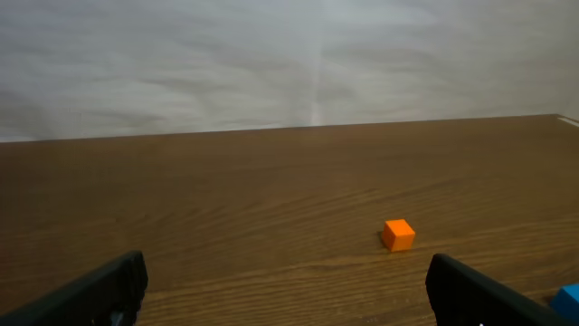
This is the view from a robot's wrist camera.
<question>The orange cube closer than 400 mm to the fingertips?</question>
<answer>yes</answer>
